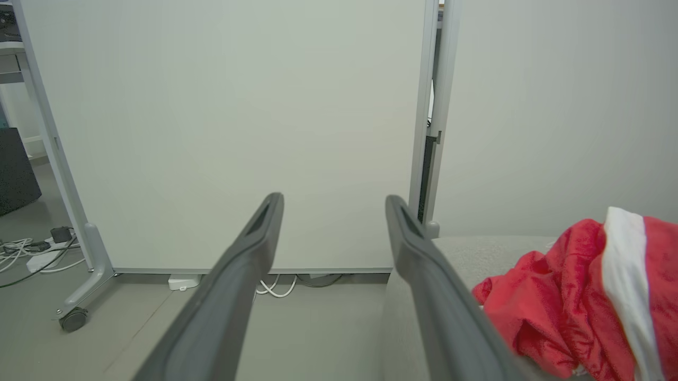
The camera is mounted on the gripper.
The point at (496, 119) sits 25 inches from the camera.
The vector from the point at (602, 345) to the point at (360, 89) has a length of 23 inches.
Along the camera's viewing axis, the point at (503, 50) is 23 inches out.
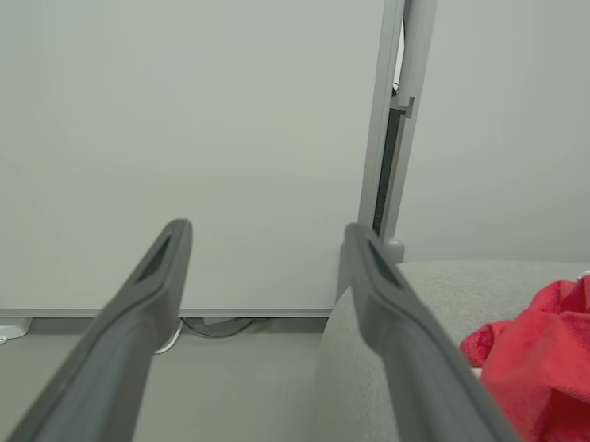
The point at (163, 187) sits 26 inches from the camera.
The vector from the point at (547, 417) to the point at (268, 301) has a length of 24 inches.
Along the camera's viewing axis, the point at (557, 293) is 13 inches out.
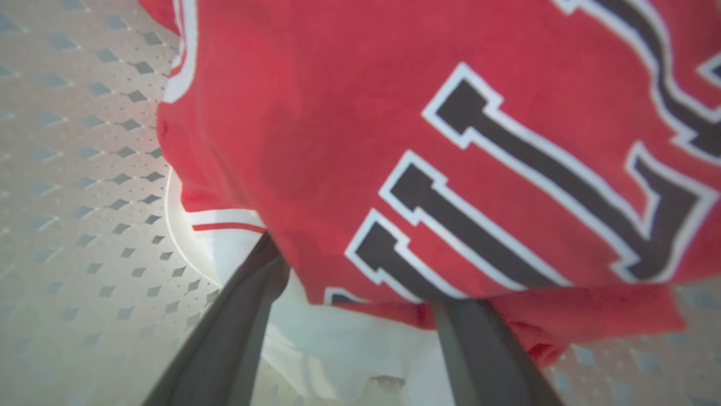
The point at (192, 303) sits 5 inches from the camera.
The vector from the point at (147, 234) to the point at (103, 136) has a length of 2 inches.
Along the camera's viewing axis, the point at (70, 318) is 4 inches out.
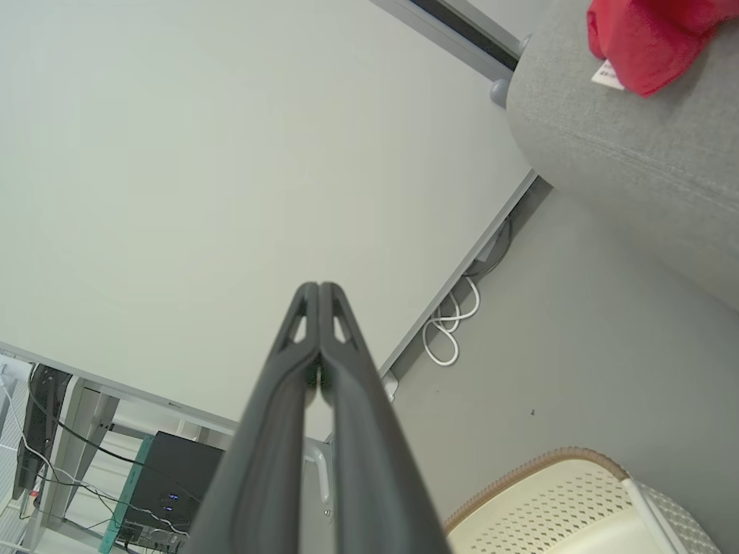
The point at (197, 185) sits 26 inches from the camera.
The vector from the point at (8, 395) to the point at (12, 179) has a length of 33 inches.
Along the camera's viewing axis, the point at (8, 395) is 40 inches out.
